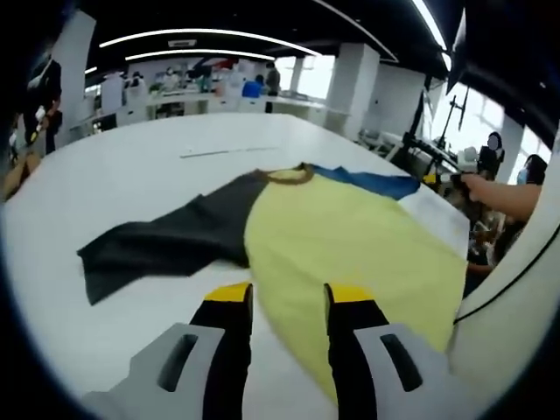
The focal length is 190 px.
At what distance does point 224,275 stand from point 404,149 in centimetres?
95.6

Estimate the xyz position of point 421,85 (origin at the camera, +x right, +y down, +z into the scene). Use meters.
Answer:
(3.089, -2.794, 2.759)

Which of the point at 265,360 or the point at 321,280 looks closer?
the point at 265,360

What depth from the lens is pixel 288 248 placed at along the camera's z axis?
0.222 meters

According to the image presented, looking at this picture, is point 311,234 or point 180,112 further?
point 180,112

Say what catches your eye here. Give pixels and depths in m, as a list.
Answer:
- T-shirt (350,236): 0.261 m
- white table (131,176): 0.287 m

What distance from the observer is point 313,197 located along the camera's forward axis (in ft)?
1.072

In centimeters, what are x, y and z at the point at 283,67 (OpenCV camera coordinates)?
(-13.5, -454.2, 488.1)

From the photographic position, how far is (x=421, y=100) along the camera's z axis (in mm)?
597

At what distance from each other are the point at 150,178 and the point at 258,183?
0.728 ft

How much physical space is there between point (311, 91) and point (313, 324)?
572.1cm

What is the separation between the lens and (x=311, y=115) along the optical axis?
9.098 feet

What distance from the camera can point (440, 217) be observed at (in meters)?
0.382

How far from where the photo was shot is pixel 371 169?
21.39 inches

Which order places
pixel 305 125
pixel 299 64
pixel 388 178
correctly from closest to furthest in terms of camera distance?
pixel 388 178
pixel 305 125
pixel 299 64

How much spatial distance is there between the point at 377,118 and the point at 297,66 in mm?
3104

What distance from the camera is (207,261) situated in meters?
0.184

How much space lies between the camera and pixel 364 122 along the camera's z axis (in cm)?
407.7
